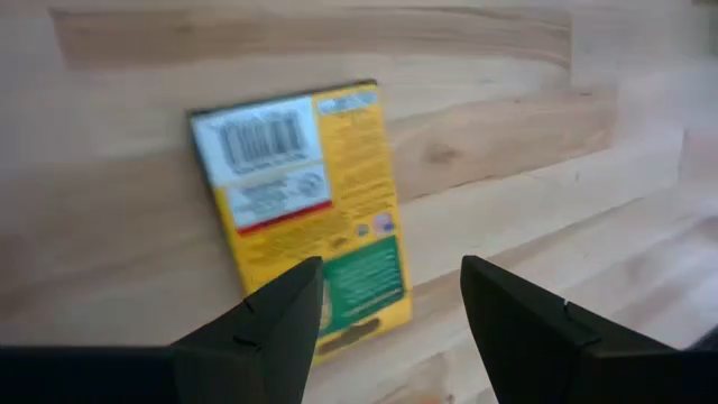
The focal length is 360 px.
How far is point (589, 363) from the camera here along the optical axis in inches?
2.20

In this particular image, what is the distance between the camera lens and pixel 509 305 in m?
0.079

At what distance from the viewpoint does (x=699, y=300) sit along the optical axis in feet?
1.167

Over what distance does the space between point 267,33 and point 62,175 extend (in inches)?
3.28

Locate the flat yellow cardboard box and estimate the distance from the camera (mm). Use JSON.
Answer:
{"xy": [300, 202], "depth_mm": 140}

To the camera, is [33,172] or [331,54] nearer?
[33,172]

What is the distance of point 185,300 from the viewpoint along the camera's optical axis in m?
0.139

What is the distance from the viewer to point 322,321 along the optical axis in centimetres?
15.4

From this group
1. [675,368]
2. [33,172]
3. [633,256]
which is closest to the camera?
[675,368]

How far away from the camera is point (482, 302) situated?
0.300 feet

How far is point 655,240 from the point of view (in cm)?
29.3

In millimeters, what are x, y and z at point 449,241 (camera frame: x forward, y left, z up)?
(192, -46, -19)

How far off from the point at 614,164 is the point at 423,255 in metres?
0.162

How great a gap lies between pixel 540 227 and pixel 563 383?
0.588ft

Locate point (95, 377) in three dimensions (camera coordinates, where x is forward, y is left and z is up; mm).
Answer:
(34, 26, -17)

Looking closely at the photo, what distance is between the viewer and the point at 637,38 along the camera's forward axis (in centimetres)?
22.9

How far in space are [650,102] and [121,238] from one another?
0.321 m
